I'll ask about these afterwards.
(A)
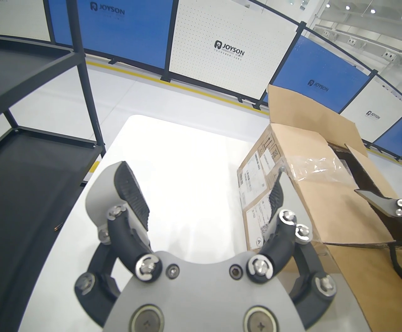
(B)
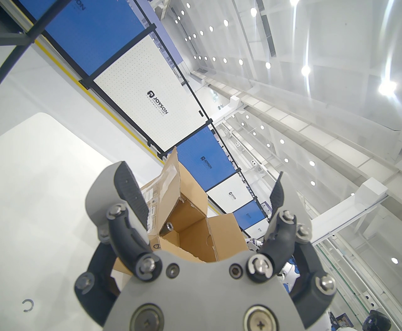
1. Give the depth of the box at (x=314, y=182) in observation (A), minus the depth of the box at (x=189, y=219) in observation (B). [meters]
-0.42 metres
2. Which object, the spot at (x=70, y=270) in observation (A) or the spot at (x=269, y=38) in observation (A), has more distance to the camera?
the spot at (x=269, y=38) in observation (A)
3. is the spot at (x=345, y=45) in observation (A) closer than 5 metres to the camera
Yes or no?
yes
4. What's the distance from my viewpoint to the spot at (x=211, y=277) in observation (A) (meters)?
0.06 metres
